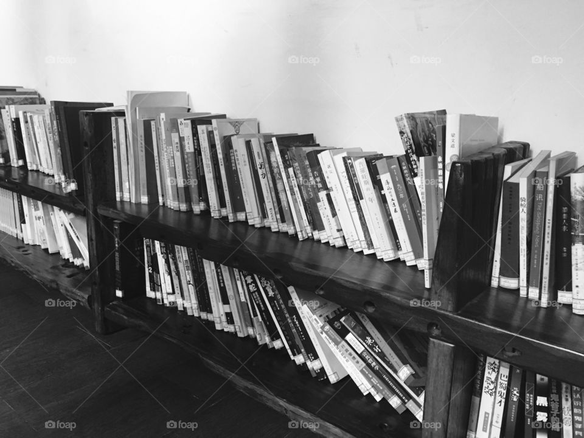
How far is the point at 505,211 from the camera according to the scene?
43.0 inches

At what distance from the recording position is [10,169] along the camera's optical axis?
2.55 metres

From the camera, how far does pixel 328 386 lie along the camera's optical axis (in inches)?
56.3

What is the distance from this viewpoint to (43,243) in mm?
2490

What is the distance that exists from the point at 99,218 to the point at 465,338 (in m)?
1.41

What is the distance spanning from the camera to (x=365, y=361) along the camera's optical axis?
4.49 ft

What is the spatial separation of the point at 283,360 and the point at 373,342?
336 mm

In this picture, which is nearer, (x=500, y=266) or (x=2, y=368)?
(x=500, y=266)

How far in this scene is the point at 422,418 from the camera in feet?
3.90

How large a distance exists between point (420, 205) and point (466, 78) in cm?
38

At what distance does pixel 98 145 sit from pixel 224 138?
56cm

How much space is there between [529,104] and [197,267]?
1.13 meters

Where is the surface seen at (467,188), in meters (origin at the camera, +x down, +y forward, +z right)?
(-0.06, 0.96, 0.34)

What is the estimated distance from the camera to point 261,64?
178 cm

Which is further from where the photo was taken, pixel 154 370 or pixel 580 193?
pixel 154 370

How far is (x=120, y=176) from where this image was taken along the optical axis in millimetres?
1883

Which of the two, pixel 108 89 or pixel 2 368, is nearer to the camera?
pixel 2 368

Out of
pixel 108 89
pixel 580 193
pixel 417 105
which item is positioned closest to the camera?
pixel 580 193

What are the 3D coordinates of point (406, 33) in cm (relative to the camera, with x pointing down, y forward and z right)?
(-52, 141, 32)

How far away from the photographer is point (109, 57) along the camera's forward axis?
93.7 inches

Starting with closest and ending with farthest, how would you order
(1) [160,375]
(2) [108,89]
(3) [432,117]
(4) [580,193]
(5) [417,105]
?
(4) [580,193], (3) [432,117], (5) [417,105], (1) [160,375], (2) [108,89]

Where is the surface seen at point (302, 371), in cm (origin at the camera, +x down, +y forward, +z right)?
(45, 150, 3)

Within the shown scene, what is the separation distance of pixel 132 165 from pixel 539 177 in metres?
1.35
